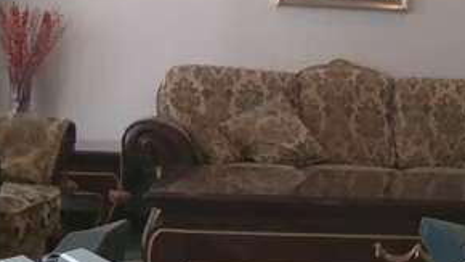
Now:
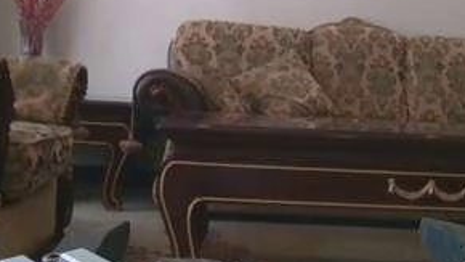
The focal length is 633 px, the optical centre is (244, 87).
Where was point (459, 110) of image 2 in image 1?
[447, 151]
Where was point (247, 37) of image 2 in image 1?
[235, 82]
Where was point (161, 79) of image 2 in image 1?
[149, 129]
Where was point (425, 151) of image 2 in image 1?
[411, 215]
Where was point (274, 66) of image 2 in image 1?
[263, 111]
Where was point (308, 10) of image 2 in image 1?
[296, 52]
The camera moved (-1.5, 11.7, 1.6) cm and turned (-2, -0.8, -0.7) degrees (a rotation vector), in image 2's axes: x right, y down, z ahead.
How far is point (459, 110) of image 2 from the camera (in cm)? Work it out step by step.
Match in image 1: (447, 151)
Lens distortion: small
Corrected for the turn = (447, 151) rotated by (2, 0.8, 0.7) degrees = (456, 132)
Parallax in y = 132 - 110 = 22 px
Pixels from centre = 132 - 87 = 45 px
Depth = (focal length × move down - pixels from centre × move ahead) / parallax = (633 × 11.7 - 45 × 1.6) / 22 = (7406.1 - 72) / 22 = 7334.1 / 22 = 333.4 cm
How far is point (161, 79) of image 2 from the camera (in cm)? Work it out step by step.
Match in image 1: (149, 129)
Lens distortion: small
Corrected for the turn = (149, 129) rotated by (2, 0.8, 0.7) degrees = (158, 106)
Parallax in y = 106 - 79 = 27 px
Pixels from centre = 106 - 87 = 19 px
Depth = (focal length × move down - pixels from centre × move ahead) / parallax = (633 × 11.7 - 19 × 1.6) / 27 = (7406.1 - 30.4) / 27 = 7375.7 / 27 = 273.2 cm
